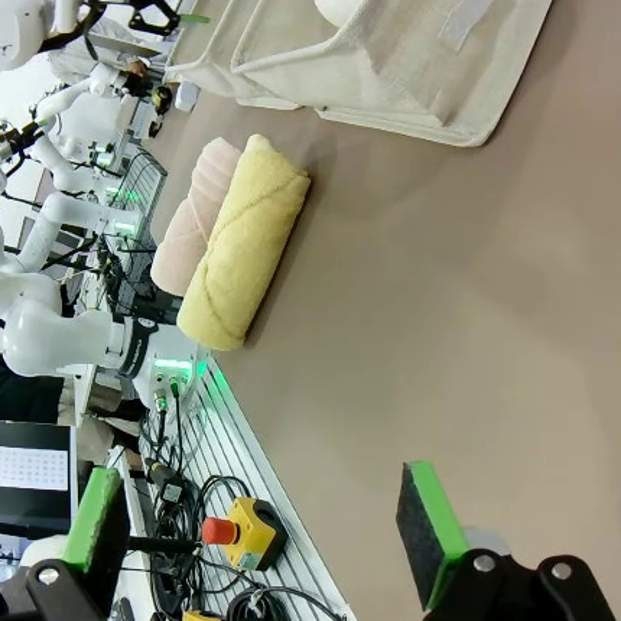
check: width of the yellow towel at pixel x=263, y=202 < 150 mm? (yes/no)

yes

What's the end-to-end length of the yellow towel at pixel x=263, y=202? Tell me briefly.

It's 218 mm long.

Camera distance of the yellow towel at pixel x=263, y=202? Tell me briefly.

Somewhere near 504 mm.

